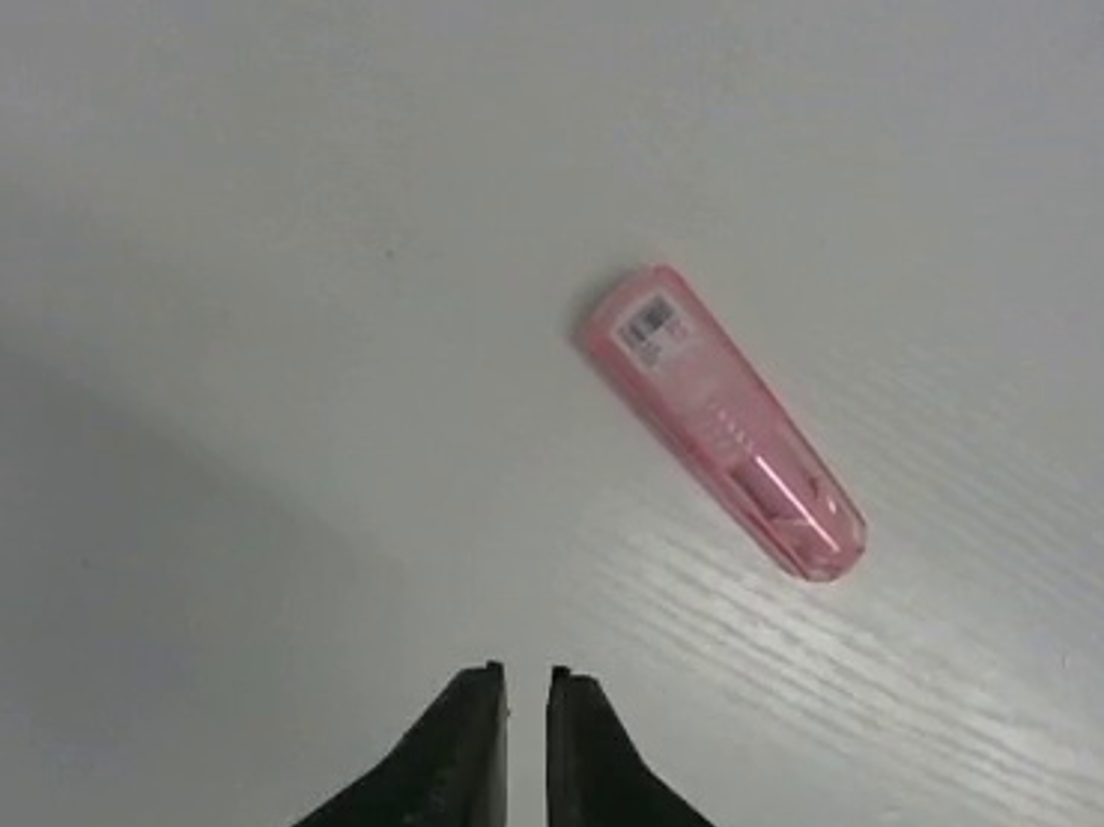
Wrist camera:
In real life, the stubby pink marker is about 9 cm long.
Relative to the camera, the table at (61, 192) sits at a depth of 26 cm.
